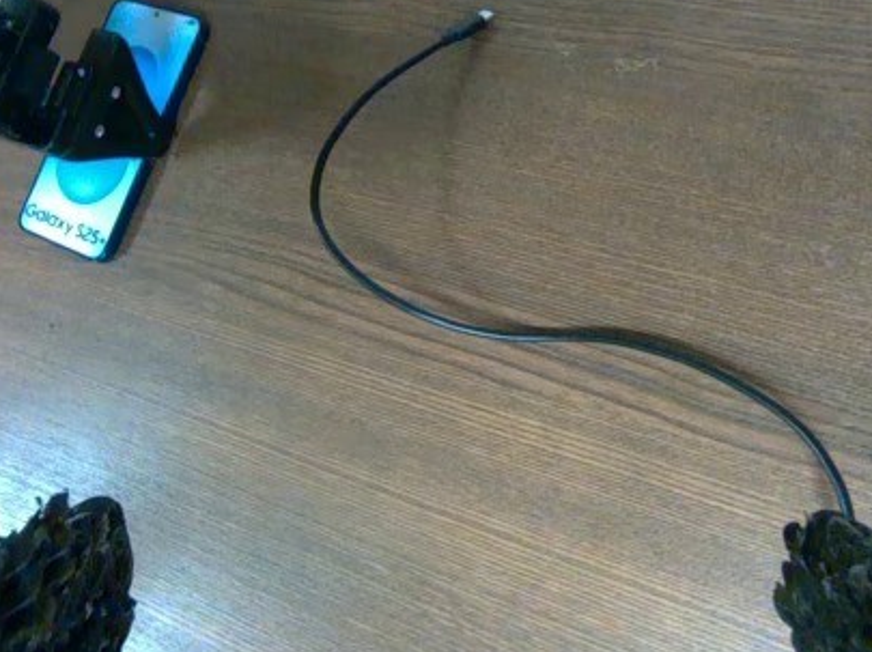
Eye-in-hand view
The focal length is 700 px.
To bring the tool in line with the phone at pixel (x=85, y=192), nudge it left.
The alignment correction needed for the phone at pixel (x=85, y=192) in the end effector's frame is 0.232 m to the left and 0.052 m down.
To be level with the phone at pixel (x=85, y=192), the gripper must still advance 0.327 m.
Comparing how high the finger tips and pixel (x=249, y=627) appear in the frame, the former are higher.
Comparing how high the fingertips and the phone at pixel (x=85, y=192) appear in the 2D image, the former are lower.
